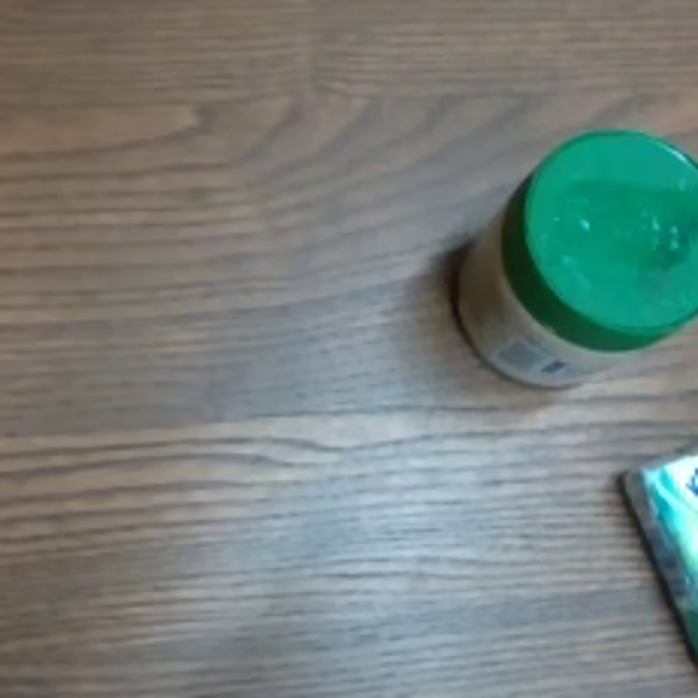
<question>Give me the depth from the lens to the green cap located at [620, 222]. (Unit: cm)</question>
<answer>29</answer>
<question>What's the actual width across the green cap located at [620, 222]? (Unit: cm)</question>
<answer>6</answer>
